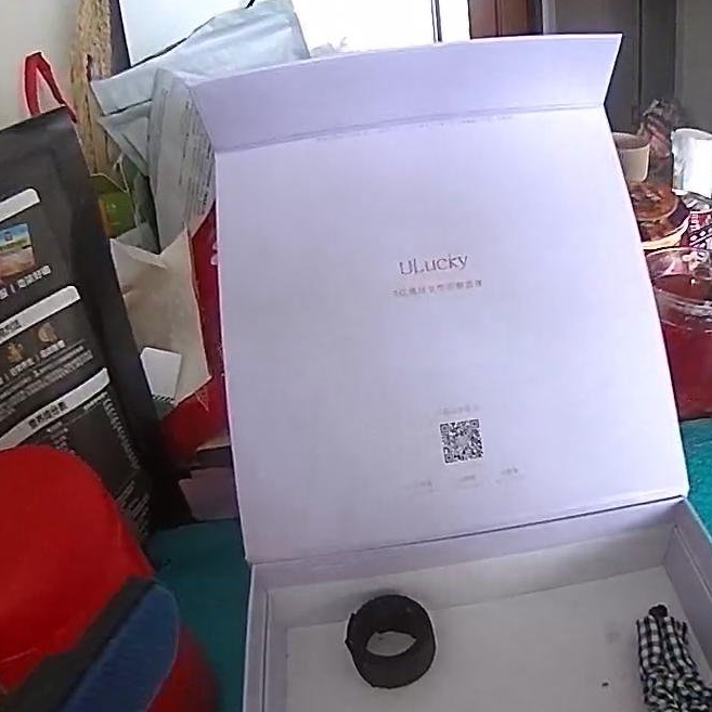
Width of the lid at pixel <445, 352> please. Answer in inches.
~8.7 inches.
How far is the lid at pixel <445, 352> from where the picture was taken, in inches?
~12.8 inches.
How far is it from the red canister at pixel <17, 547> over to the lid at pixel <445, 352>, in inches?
~8.4 inches.
